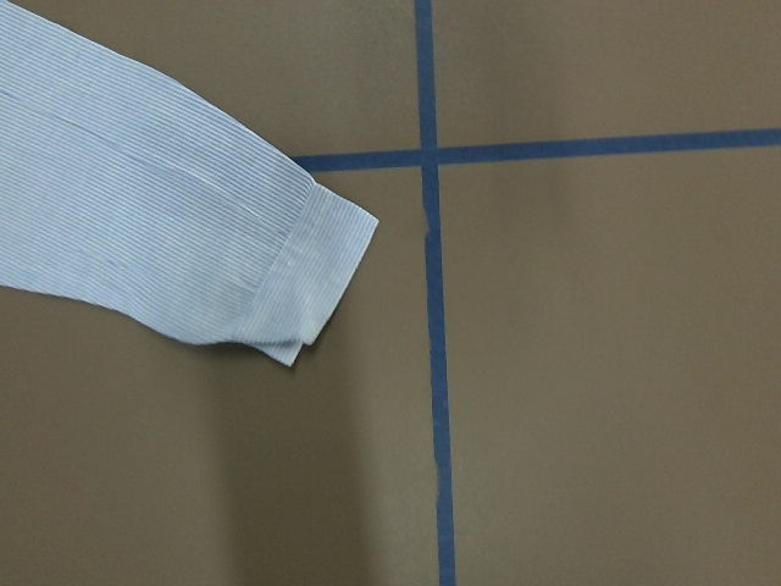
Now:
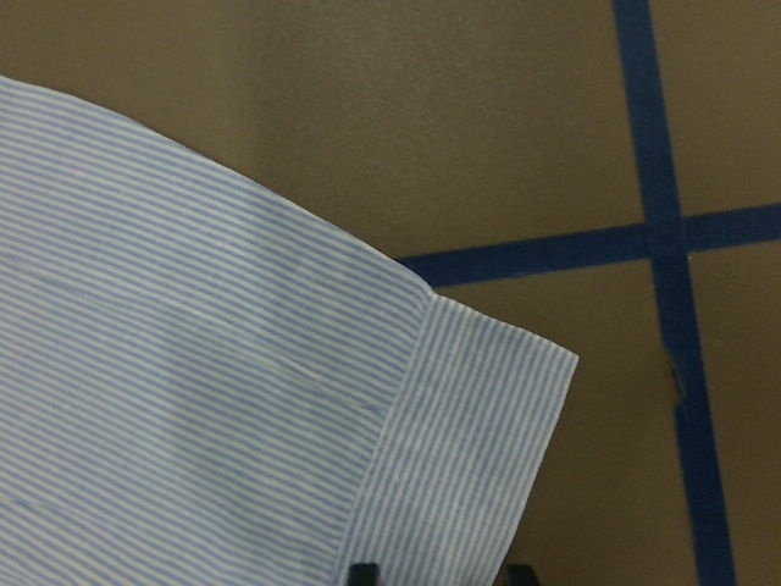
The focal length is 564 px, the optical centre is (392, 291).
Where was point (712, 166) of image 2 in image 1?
[455, 125]
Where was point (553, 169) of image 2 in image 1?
[381, 118]
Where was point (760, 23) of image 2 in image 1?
[487, 57]
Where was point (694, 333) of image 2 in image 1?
[437, 203]
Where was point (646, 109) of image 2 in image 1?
[428, 93]
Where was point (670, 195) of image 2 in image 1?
[434, 137]
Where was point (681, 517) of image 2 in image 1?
[421, 287]
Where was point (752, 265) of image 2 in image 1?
[467, 174]
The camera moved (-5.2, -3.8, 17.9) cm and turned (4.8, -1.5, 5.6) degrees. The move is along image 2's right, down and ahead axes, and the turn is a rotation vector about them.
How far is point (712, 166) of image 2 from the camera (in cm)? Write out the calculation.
Match in image 1: (455, 125)
Lens distortion: small
Without the rotation = (455, 125) rotated by (-4.8, 1.5, -5.6) degrees = (455, 169)
Disparity in x = 455 - 712 = -257 px
Pixels from centre = 455 - 392 = 63 px
Depth = (focal length * move right - pixels from centre * move ahead) / disparity = (564 * (-5.2) - 63 * 17.9) / (-257) = (-2932.8 - 1127.7) / (-257) = -4060.5 / (-257) = 15.8 cm
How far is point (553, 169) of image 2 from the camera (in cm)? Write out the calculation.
Match in image 1: (381, 118)
Lens distortion: small
Without the rotation = (381, 118) rotated by (-4.8, 1.5, -5.6) degrees = (382, 170)
Disparity in x = 382 - 553 = -171 px
Pixels from centre = 382 - 392 = -10 px
Depth = (focal length * move right - pixels from centre * move ahead) / disparity = (564 * (-5.2) - (-10) * 17.9) / (-171) = (-2932.8 - (-179)) / (-171) = -2753.8 / (-171) = 16.1 cm
